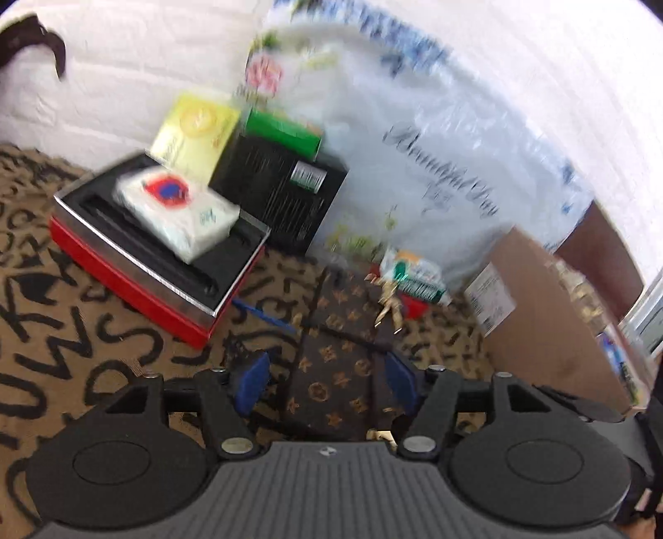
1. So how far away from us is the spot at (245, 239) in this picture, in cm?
21.4 cm.
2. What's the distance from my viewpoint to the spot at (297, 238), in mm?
293 mm.
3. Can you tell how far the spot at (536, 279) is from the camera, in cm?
27.8 cm.
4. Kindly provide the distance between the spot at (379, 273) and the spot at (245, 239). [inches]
5.4 in.
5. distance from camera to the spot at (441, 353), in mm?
278 mm.
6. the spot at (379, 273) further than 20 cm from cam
Yes.
